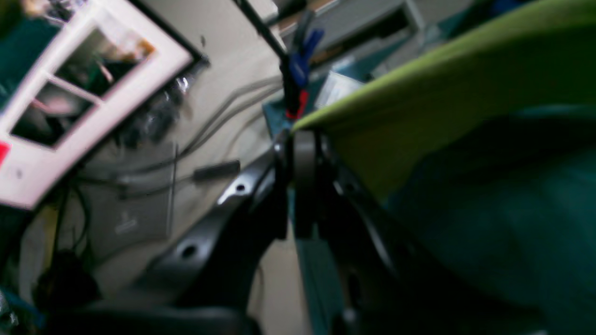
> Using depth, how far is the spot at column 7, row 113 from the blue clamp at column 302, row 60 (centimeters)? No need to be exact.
Roughly 42cm
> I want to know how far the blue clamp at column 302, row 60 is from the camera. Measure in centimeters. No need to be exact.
Roughly 44cm
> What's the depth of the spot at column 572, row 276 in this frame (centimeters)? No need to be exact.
Roughly 29cm
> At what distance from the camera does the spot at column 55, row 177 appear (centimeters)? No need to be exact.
Roughly 44cm
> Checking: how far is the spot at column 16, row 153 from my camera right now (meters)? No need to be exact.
Roughly 0.38m
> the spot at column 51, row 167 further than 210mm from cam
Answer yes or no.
Yes
